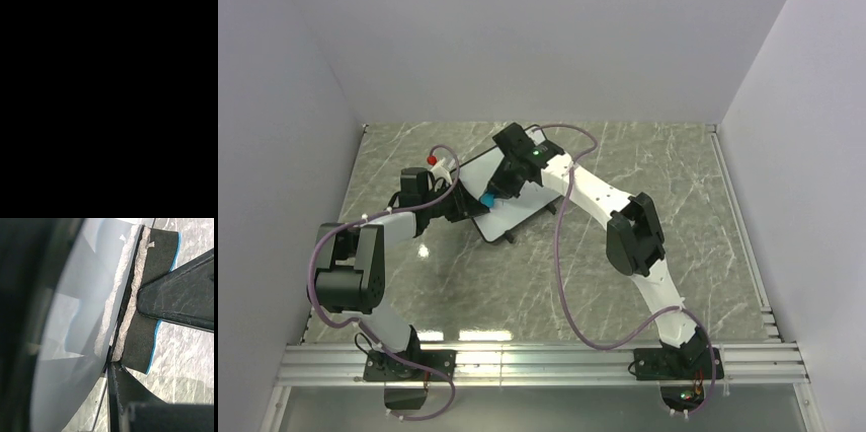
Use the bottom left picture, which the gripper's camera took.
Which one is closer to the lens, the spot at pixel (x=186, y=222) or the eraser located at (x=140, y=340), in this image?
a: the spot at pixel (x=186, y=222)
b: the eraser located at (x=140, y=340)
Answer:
b
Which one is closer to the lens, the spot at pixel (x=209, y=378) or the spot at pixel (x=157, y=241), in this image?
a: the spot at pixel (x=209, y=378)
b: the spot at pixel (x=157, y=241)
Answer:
b
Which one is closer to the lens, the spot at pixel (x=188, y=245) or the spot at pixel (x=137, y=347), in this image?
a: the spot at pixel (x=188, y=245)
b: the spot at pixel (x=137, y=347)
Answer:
b
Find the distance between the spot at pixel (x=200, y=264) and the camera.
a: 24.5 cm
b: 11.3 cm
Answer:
b
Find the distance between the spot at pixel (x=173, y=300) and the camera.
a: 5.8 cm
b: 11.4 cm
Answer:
b
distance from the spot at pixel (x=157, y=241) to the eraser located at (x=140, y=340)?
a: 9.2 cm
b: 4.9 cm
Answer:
b
